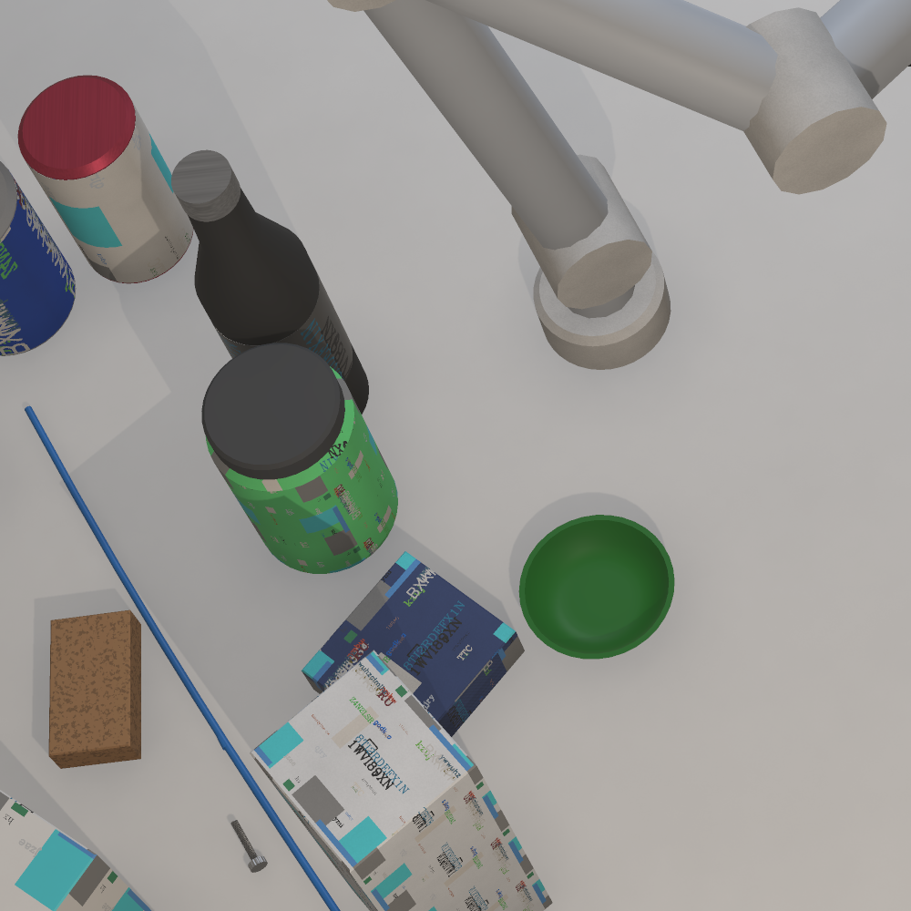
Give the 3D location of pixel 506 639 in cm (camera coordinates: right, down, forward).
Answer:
(2.6, 9.4, 145.6)

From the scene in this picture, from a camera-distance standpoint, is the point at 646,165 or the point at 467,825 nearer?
the point at 467,825

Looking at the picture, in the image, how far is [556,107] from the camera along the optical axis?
1.626 m

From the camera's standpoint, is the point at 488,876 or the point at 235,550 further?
the point at 235,550

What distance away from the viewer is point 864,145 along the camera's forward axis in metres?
1.224

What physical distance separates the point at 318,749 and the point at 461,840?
0.269ft

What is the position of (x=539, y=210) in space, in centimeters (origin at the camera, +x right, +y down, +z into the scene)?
(4.2, -12.1, 141.3)

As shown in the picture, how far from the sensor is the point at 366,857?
123.4cm

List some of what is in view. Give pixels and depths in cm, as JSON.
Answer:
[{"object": "can", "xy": [105, 178], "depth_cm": 153.1}, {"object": "jar", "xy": [299, 457], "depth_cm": 141.1}]

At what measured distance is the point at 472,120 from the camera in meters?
1.329

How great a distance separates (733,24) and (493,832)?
38.1 cm

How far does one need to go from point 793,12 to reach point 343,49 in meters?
0.499

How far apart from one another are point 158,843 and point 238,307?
0.281m

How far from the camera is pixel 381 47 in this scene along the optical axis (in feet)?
5.472

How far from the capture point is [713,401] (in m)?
1.524

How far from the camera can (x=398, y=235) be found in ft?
5.278

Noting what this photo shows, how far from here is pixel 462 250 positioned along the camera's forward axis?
159.6cm

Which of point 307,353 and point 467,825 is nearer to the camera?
point 467,825
